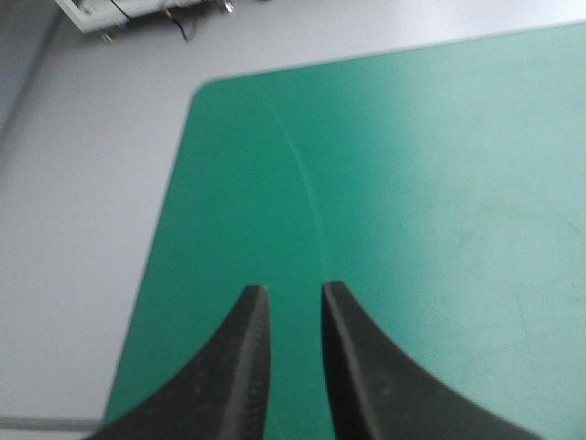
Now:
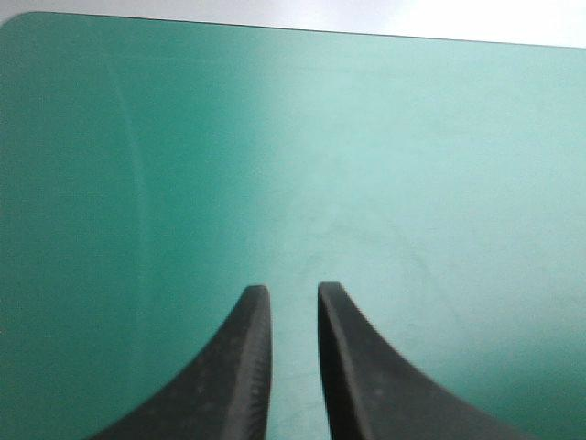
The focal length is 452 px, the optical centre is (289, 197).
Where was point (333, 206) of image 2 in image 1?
[479, 189]
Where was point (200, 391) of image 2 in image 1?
on the gripper
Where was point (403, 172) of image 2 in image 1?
[546, 149]
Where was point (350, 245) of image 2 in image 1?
[500, 220]
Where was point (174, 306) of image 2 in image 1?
[353, 282]
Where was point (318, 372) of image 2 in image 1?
[484, 329]
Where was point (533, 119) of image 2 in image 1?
out of view
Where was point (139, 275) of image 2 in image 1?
[323, 261]
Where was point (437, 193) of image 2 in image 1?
[585, 163]
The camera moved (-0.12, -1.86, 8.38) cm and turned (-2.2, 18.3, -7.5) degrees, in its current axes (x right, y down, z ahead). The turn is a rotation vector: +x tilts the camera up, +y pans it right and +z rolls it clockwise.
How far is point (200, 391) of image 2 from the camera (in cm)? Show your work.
Same point in image 1: it moves with the camera, so can't triangulate
Estimated depth ≈ 7.2 cm
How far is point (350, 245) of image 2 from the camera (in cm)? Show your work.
Same point in image 1: (500, 220)
Lens distortion: small
Corrected for the turn = (500, 220) rotated by (2.2, -18.3, 7.5) degrees = (339, 217)
Parallax in y = 217 − 245 = -28 px
Pixels from centre = 217 − 197 = 20 px
Depth = (focal length × move down − pixels from centre × move ahead) / parallax = (452 × (-1.86) − 20 × 8.38) / (-28) = (-840.72 − 167.6) / (-28) = -1008.32 / (-28) = 36.0 cm
